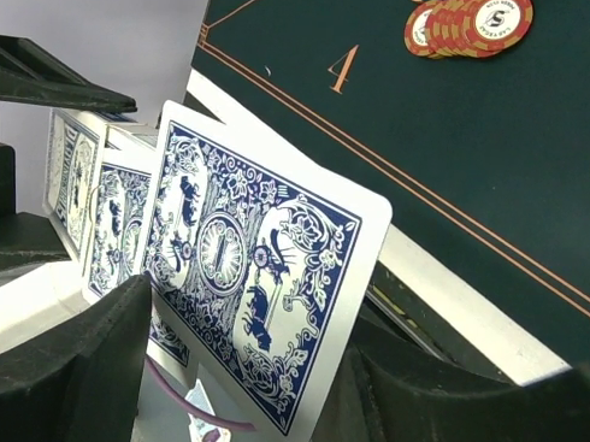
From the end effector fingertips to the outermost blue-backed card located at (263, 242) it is 0.044 metres.
